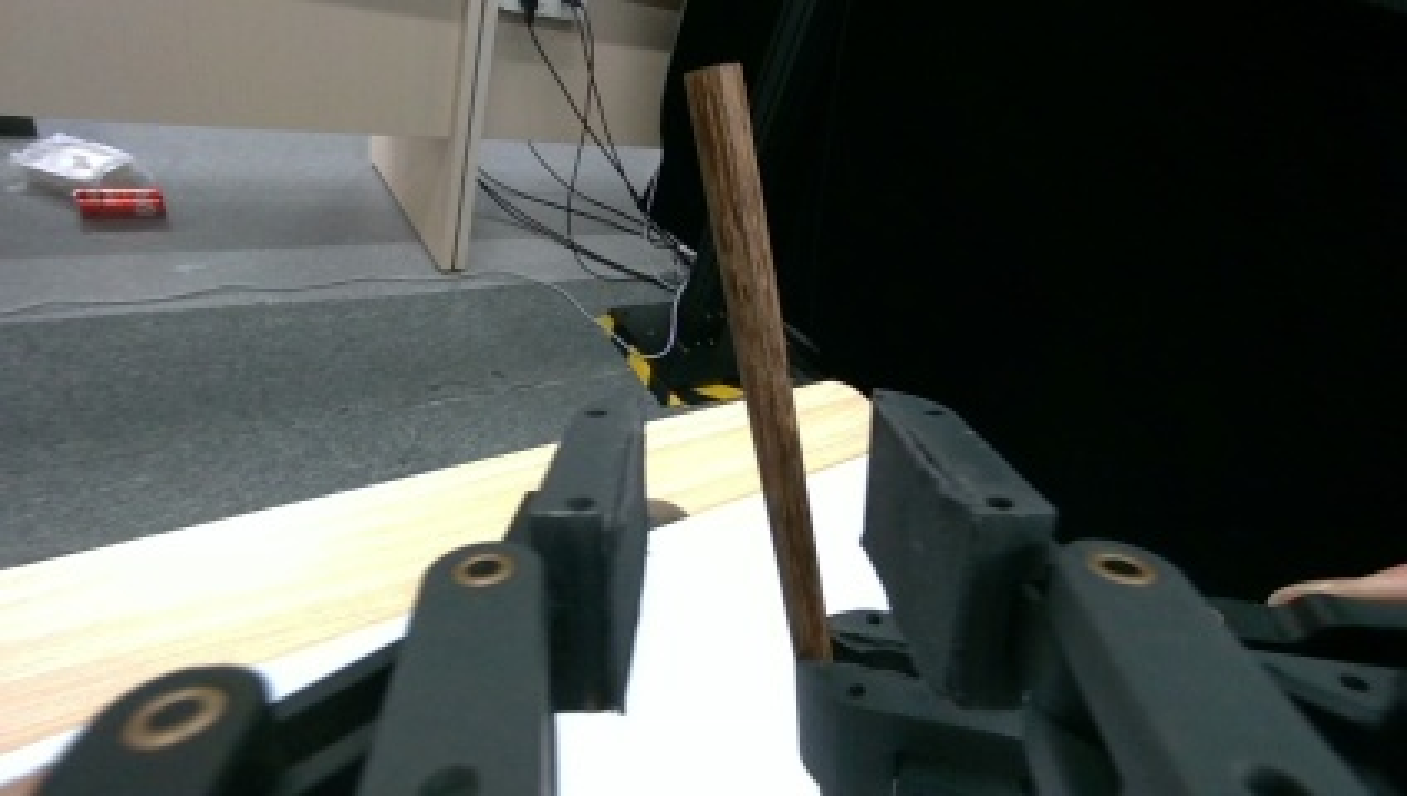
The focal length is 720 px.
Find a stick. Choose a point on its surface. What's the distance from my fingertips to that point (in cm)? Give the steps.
Where the fingertips would meet: at (762, 446), depth ≈ 11.4 cm
Stick: at (748, 283), depth ≈ 9.7 cm
Ahead = object depth - fingertip depth = 9.7 - 11.4 = -1.7 cm
Right of the fingertips ≈ -0.3 cm
Down from the fingertips ≈ -2.3 cm
Total distance = sqrt(ahead^2 + right^2 + down^2) = sqrt((-1.7)^2 + (-0.3)^2 + (-2.3)^2) = 2.9 cm
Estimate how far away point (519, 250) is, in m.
1.90
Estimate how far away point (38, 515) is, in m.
0.98
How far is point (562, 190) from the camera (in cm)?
225.2
